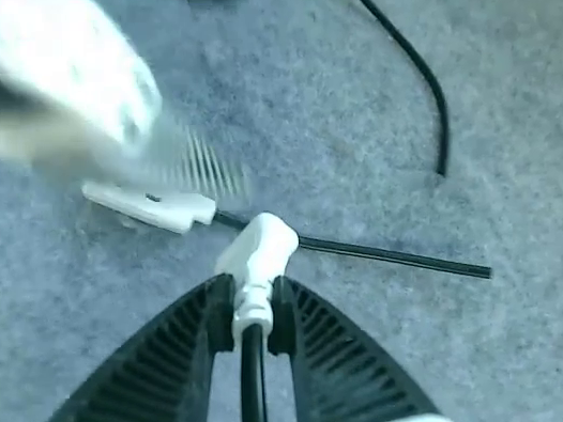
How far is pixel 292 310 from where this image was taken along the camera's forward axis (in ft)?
0.370

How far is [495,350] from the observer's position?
234 millimetres

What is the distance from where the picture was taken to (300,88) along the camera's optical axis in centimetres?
24.6

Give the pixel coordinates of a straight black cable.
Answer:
[394, 253]

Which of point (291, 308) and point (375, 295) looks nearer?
point (291, 308)

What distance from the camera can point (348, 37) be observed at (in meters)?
0.255

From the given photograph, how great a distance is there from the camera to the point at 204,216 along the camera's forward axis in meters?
0.226

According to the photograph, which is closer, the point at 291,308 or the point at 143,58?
the point at 291,308

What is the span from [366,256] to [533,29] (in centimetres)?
16.7

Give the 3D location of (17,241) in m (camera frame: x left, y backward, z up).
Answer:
(0.116, -0.215, -0.014)

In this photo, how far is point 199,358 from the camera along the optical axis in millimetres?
97

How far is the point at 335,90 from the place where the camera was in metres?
0.248

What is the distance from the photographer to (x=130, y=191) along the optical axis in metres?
0.224

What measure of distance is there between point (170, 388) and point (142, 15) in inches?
8.22

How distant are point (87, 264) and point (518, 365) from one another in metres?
0.207

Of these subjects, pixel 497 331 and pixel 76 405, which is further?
pixel 497 331

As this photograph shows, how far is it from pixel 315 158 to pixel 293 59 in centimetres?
5.5

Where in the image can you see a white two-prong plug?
[256, 249]

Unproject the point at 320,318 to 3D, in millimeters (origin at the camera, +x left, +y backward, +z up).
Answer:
(-9, -109, -24)
